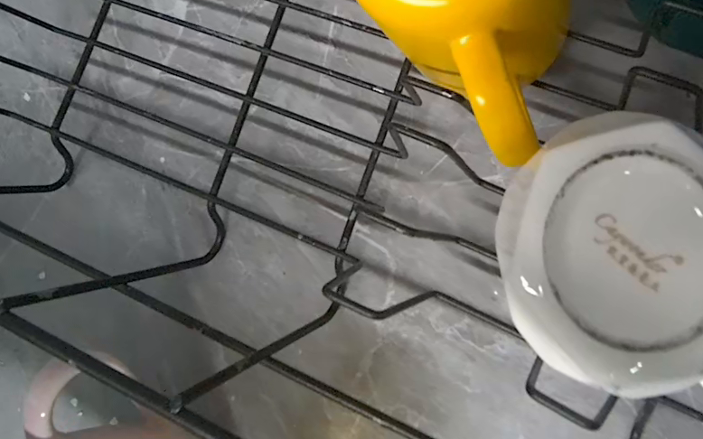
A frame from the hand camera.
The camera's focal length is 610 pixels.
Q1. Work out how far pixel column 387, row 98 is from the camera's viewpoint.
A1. Close to 309 mm.

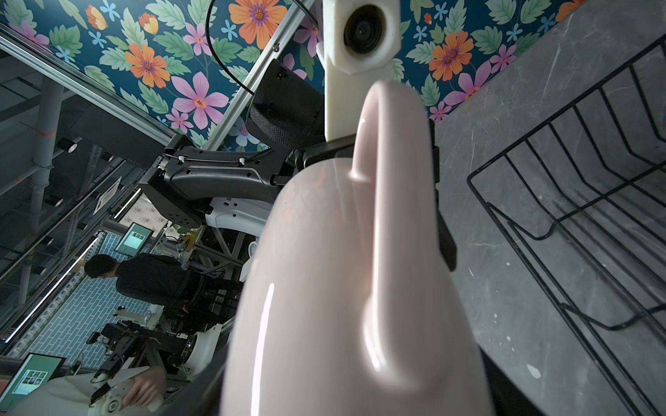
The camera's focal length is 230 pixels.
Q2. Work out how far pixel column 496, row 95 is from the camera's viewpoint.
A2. Close to 490 mm.

